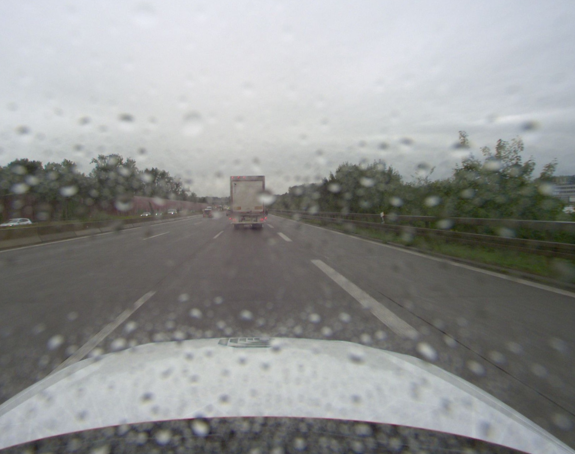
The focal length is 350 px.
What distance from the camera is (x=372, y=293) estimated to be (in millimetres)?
6377

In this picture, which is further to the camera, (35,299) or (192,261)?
(192,261)

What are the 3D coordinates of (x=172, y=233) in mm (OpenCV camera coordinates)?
(-7414, 432, 21379)

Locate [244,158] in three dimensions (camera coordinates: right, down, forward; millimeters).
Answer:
(-3169, -4801, 24280)

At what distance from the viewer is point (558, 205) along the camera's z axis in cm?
1939

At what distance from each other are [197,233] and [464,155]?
16353 millimetres

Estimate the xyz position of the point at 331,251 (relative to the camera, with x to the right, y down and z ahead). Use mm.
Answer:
(1425, 819, 12445)

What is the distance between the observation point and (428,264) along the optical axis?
31.2ft

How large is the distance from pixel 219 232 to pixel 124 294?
52.7ft

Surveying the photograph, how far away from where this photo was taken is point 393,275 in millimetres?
8146

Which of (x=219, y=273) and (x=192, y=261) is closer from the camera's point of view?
(x=219, y=273)

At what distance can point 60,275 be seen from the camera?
25.4 ft

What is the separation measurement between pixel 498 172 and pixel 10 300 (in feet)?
72.5

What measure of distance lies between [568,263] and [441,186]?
13497 millimetres

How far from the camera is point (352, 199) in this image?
3894 cm

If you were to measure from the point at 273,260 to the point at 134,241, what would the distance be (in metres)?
9.17

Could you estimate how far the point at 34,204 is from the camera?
1847 inches

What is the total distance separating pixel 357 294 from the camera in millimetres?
6274

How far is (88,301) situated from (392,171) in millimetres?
37155

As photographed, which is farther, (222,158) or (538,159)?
(222,158)

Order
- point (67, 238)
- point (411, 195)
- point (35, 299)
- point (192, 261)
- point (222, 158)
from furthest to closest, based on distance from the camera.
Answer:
1. point (411, 195)
2. point (222, 158)
3. point (67, 238)
4. point (192, 261)
5. point (35, 299)

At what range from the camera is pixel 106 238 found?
59.2 ft

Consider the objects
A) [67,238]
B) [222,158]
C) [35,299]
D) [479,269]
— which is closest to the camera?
[35,299]
